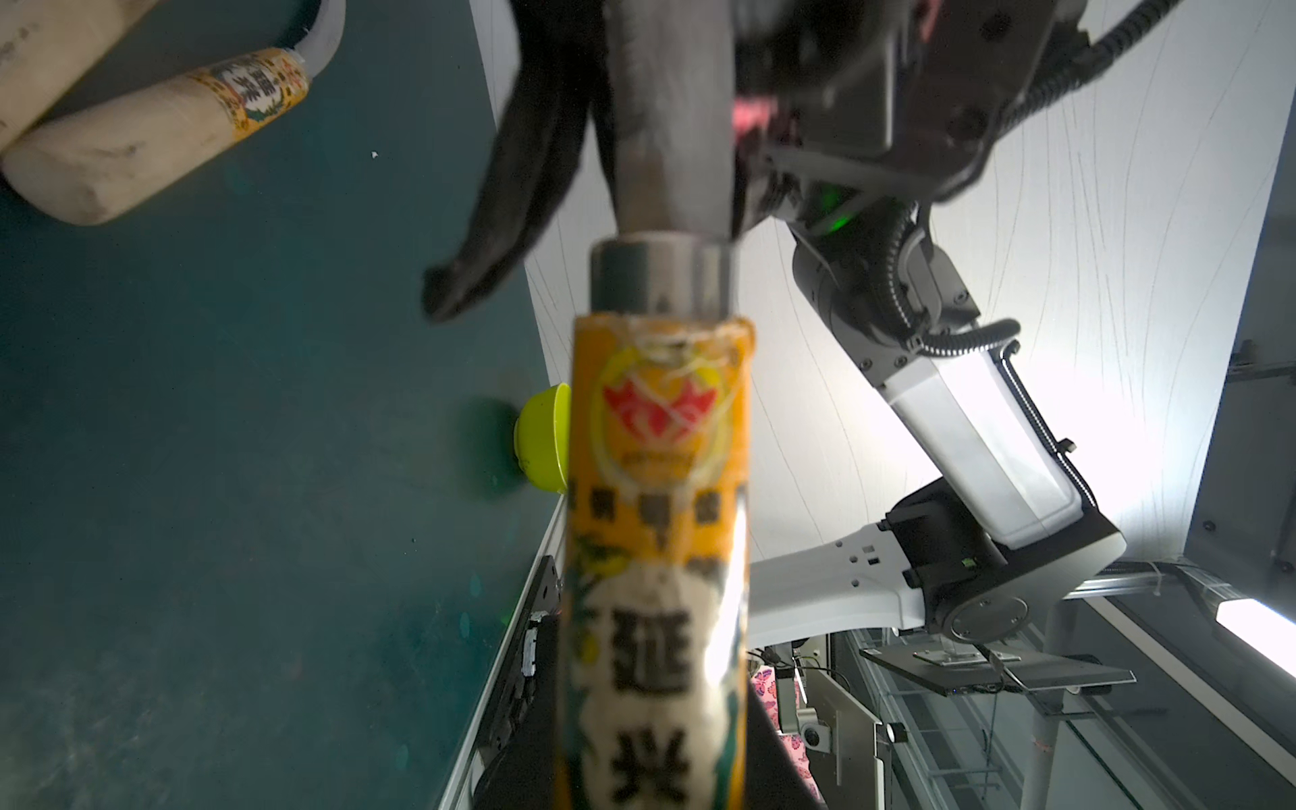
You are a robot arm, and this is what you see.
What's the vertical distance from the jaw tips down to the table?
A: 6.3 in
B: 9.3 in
A

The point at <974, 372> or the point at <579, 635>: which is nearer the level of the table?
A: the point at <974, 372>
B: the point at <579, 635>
B

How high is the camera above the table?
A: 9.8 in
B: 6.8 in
B

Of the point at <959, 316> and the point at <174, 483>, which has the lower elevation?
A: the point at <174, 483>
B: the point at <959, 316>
A

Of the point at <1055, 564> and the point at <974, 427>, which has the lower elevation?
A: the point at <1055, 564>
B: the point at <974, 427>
B

